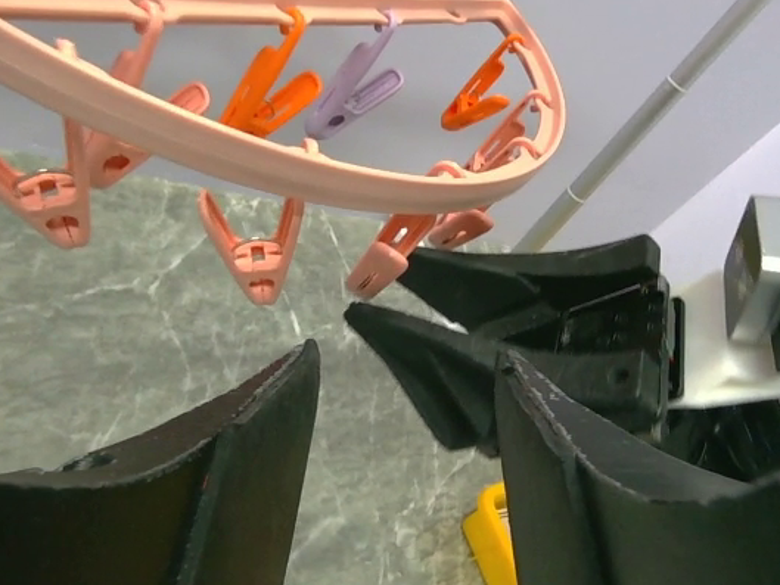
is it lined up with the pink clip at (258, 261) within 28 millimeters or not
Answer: no
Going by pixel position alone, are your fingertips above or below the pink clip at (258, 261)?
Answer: below
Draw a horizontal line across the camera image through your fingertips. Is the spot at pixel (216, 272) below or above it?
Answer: above
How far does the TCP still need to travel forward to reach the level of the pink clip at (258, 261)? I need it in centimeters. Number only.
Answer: 5.5
